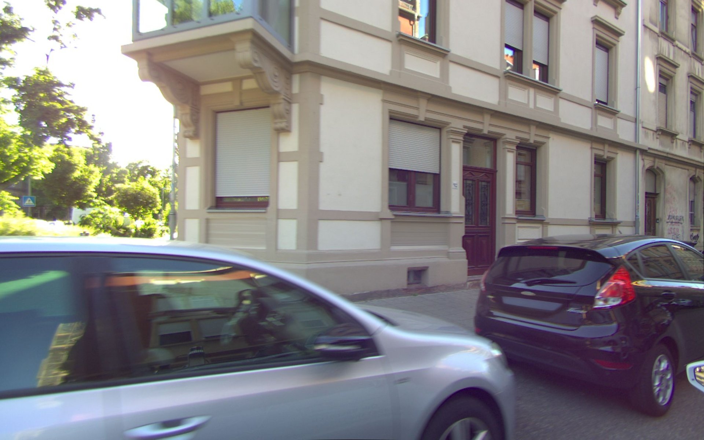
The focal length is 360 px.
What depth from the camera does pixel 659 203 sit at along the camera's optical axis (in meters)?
13.2

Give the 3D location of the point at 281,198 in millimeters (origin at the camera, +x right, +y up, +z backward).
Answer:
(-1260, 404, -6241)

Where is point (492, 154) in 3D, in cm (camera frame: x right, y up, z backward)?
(337, 159, -879)

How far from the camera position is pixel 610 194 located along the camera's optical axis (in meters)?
11.4

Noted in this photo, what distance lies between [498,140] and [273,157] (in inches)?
220

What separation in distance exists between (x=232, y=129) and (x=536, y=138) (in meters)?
7.49

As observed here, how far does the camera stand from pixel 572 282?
2.99 metres

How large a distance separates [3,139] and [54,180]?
394 inches

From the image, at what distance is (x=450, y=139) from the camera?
25.3 ft

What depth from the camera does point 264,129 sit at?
6.50 metres

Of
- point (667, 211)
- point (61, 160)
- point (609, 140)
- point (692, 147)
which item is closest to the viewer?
point (609, 140)

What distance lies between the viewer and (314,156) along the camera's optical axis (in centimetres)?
610

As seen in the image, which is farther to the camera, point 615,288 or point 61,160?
point 61,160

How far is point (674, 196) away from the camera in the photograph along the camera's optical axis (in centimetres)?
1404

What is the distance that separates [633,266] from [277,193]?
496 cm

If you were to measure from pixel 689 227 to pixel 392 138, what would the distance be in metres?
15.2

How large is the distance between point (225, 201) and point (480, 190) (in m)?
5.77

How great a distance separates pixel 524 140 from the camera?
30.6 feet

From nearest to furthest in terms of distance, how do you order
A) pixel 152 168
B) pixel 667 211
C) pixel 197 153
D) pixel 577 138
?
pixel 197 153
pixel 577 138
pixel 667 211
pixel 152 168

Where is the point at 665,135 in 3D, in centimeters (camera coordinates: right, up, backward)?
(1165, 315, -1355)

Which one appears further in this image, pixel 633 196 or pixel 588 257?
pixel 633 196

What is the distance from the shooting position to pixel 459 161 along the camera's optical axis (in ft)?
26.0

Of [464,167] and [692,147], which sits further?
[692,147]
